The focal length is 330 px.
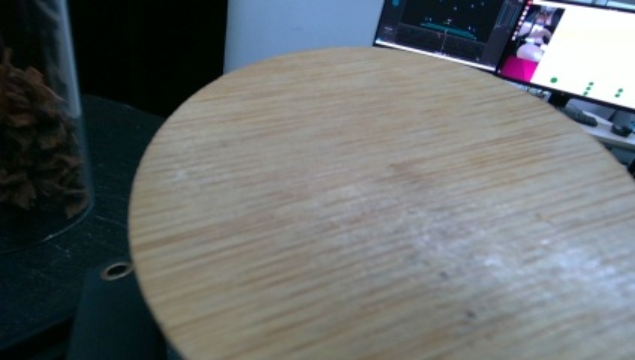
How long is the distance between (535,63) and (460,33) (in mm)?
393

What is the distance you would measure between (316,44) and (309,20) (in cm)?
12.3

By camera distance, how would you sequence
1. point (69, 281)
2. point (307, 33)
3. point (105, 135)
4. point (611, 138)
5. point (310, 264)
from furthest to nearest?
point (307, 33) > point (611, 138) > point (105, 135) > point (69, 281) > point (310, 264)

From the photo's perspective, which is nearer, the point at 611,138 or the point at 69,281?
the point at 69,281

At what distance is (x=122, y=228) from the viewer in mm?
154

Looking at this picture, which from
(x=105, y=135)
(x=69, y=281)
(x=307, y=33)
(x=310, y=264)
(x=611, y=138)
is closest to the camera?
(x=310, y=264)

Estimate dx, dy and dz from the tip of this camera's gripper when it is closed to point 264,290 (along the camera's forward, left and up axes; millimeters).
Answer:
(-63, 17, -10)

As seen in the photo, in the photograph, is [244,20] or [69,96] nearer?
[69,96]

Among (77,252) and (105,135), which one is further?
(105,135)

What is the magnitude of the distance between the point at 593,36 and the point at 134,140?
1.99 meters

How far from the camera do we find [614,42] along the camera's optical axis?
1.46 meters

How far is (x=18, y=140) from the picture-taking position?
120 millimetres

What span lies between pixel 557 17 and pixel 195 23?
1.67m

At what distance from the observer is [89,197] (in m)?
0.16

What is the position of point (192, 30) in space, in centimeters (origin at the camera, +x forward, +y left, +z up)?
(129.4, 49.6, 59.5)

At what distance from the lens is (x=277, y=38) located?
5.654ft

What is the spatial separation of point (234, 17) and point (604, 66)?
5.838ft

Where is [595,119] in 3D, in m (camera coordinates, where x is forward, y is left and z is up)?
(1.436, -1.236, 0.270)

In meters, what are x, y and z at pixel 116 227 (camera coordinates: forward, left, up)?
(0.154, 0.096, -0.022)

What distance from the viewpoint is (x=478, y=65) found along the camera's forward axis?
5.649ft

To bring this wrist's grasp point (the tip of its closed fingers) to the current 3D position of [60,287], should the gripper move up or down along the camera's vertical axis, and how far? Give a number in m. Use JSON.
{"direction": "down", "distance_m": 0.034}

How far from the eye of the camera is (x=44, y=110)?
0.403ft

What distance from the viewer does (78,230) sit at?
0.15 m

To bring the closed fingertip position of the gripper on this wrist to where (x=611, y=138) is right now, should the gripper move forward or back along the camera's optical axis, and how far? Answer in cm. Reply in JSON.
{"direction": "forward", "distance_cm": 114.0}

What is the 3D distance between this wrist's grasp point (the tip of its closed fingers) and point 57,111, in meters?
0.12

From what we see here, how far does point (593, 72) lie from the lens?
1.50 metres

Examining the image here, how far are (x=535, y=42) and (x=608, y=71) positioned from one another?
0.33 m
